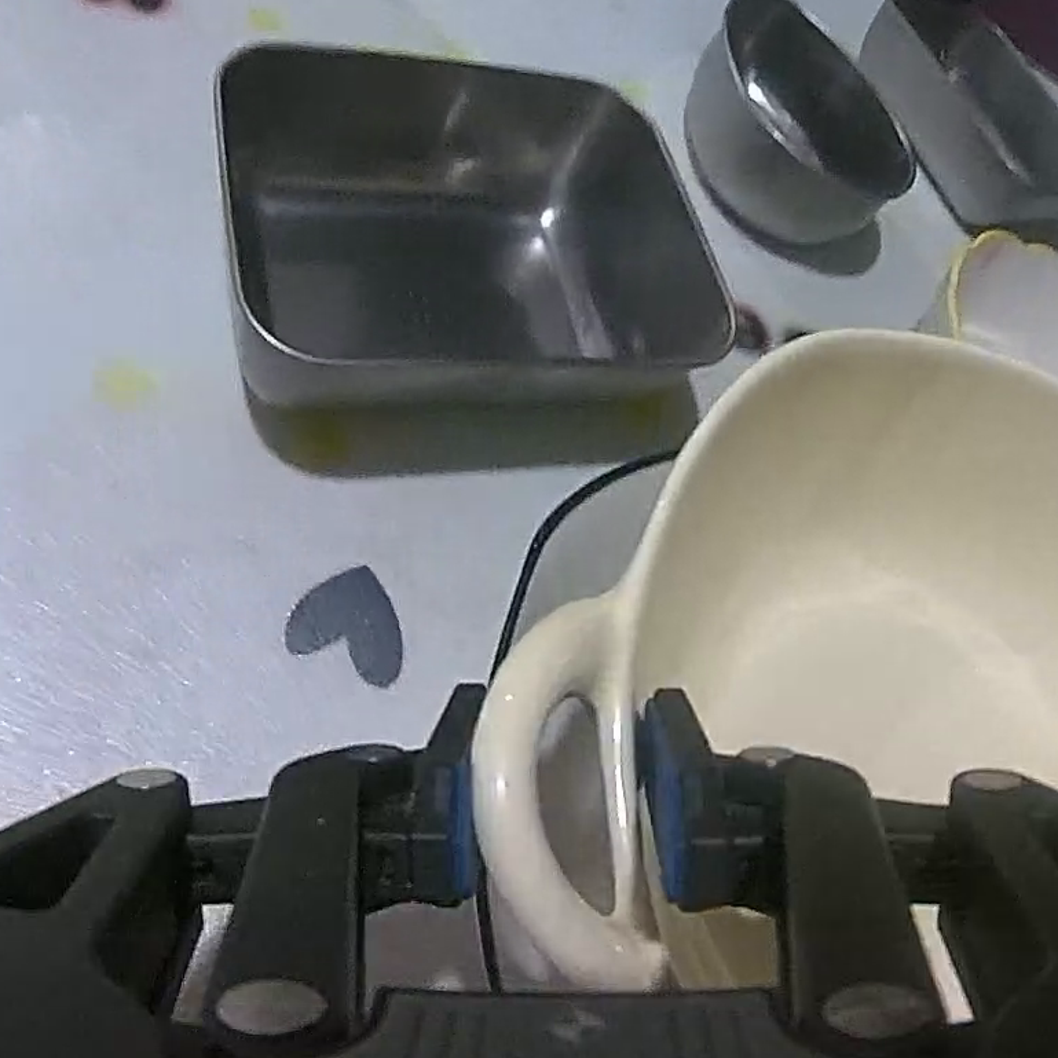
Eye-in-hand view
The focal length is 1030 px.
### Which way must the cream bowl at pixel (936, 568) move to reach the square steel tray at pixel (440, 218), left or right?
left

### Hey, can you tell me if the square steel tray at pixel (440, 218) is wider than 8.3 centimetres?
yep

### Is the square steel tray at pixel (440, 218) at a larger or smaller distance from the camera than the cream bowl at pixel (936, 568)? Say farther or closer.
farther

### The square steel tray at pixel (440, 218) stays where it is. Does the cream bowl at pixel (936, 568) need to move up or down in the image to get there?
up

